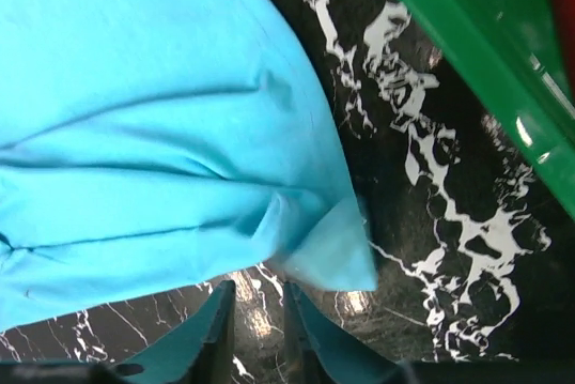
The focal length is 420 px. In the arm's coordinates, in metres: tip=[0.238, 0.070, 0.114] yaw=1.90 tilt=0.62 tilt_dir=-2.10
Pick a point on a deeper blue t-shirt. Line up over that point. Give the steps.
Deeper blue t-shirt: at (126, 133)
Spot straight below the gripper: (334, 205)
Error right in the image ≈ -0.132 m
Error up in the image ≈ 0.031 m
Image right, in the arm's axes = (cos(yaw), sin(yaw)) = (cos(1.90), sin(1.90)) = (-0.323, 0.946)
Image up, in the arm's axes = (-sin(yaw), cos(yaw)) = (-0.946, -0.323)
Move = error right · image right + error up · image up = -0.132 · (-0.323, 0.946) + 0.031 · (-0.946, -0.323) = (0.013, -0.135) m
Goal = tip + move = (0.238, 0.070) + (0.013, -0.135) = (0.251, -0.065) m
Distance to move = √(0.013² + (-0.135)²) = 0.136 m
Lined up before moving (within 0.02 m)? 0.136 ≥ 0.02, so no
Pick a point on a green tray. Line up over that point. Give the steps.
Green tray: at (518, 92)
Spot straight below the gripper: (334, 205)
Error right in the image ≈ 0.071 m
Error up in the image ≈ 0.067 m
Image right, in the arm's axes = (cos(yaw), sin(yaw)) = (cos(1.90), sin(1.90)) = (-0.323, 0.946)
Image up, in the arm's axes = (-sin(yaw), cos(yaw)) = (-0.946, -0.323)
Move = error right · image right + error up · image up = 0.071 · (-0.323, 0.946) + 0.067 · (-0.946, -0.323) = (-0.086, 0.046) m
Goal = tip + move = (0.238, 0.070) + (-0.086, 0.046) = (0.152, 0.116) m
Distance to move = √((-0.086)² + 0.046²) = 0.098 m
Lined up before moving (within 0.02 m)? 0.098 ≥ 0.02, so no
